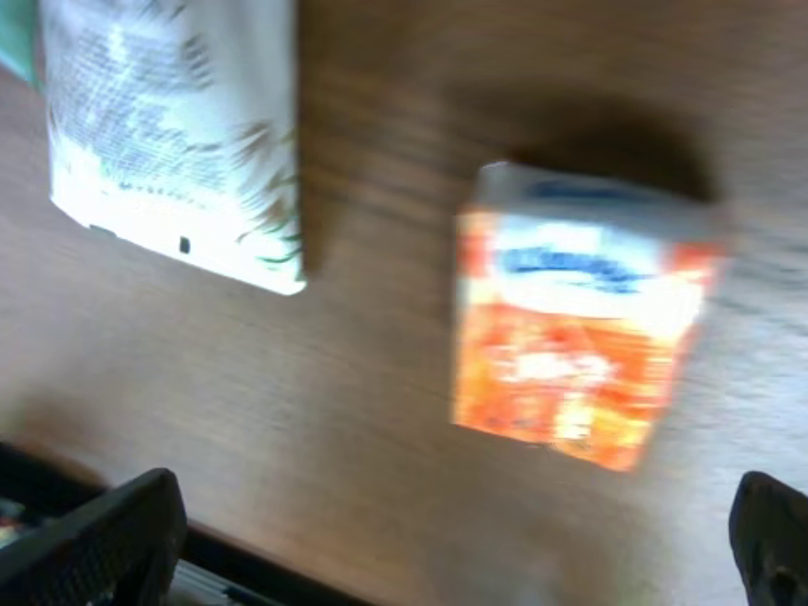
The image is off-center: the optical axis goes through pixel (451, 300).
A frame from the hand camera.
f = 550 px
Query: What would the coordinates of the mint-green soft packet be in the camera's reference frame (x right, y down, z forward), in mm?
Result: [-100, -61, 121]
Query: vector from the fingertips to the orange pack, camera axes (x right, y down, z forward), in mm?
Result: [28, -45, 18]
